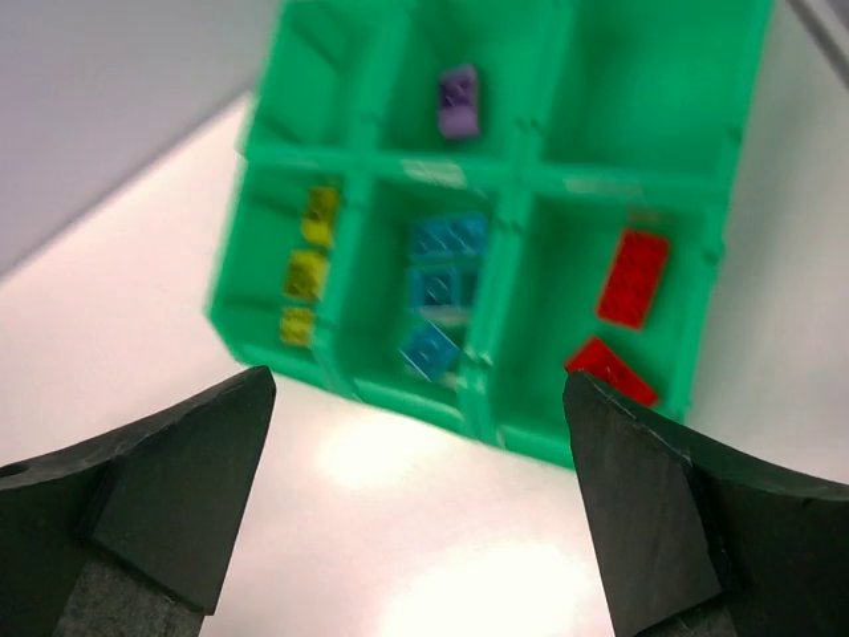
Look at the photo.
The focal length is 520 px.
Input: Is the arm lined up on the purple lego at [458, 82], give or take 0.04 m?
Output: No
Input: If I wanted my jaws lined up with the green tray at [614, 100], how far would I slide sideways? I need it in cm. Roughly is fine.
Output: Right by 14 cm
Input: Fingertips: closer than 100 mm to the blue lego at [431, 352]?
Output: No
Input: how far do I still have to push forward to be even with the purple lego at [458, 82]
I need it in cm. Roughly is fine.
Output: 34 cm
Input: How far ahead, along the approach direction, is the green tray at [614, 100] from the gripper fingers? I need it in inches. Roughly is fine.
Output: 12 in
